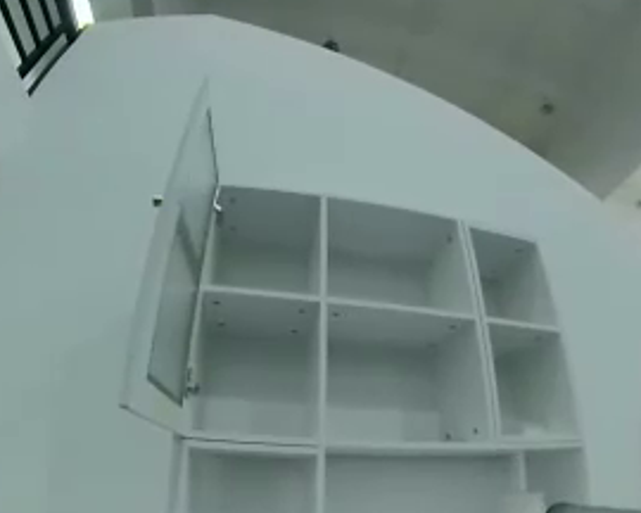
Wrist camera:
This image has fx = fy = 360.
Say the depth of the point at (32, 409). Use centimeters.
around 77.4 centimeters
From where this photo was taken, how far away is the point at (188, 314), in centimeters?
around 63.8 centimeters
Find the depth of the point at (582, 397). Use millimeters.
around 1070 millimeters
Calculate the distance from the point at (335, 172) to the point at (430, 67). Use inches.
around 162.2 inches
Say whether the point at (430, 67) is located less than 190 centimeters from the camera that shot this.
no
